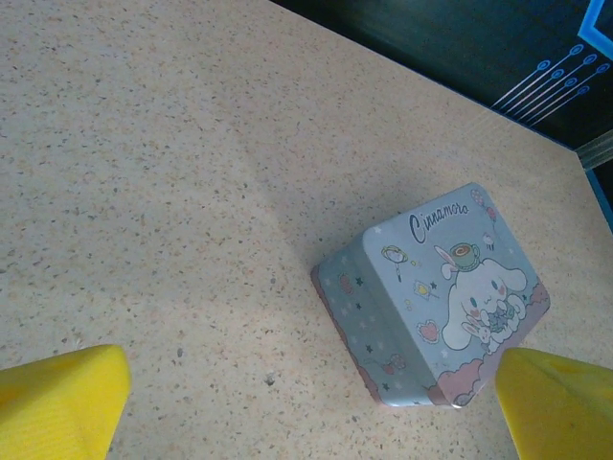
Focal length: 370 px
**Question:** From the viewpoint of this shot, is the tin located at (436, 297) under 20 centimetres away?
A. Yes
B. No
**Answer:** B. No

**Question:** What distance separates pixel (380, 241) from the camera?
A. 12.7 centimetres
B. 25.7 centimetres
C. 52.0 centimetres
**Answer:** B. 25.7 centimetres

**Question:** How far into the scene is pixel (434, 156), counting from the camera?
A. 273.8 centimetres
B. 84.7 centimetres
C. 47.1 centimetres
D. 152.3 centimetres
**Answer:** C. 47.1 centimetres

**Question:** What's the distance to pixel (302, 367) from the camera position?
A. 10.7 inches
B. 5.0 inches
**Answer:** A. 10.7 inches

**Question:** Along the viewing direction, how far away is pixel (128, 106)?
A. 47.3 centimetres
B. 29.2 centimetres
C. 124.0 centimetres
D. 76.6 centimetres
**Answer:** B. 29.2 centimetres

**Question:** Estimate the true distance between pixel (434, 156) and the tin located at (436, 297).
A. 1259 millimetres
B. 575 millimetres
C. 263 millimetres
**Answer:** C. 263 millimetres

